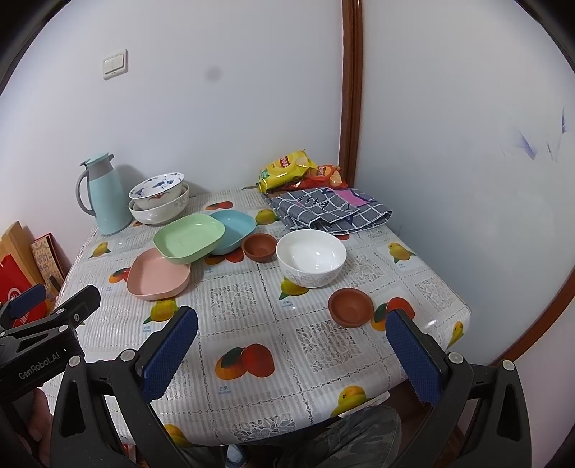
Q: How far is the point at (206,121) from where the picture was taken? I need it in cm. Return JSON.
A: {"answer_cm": 59.1}
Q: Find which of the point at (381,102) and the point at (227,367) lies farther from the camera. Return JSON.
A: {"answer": "point at (381,102)"}
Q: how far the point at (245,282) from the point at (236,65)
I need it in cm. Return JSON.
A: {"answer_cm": 65.7}
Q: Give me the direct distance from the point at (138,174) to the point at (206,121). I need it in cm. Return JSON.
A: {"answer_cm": 29.2}
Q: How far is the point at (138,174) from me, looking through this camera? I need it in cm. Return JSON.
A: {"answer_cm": 58.5}
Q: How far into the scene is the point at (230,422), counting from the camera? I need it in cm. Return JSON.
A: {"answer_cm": 20.3}
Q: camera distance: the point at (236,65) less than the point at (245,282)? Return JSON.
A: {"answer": false}
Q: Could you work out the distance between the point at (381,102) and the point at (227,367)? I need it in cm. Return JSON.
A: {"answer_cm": 80.9}
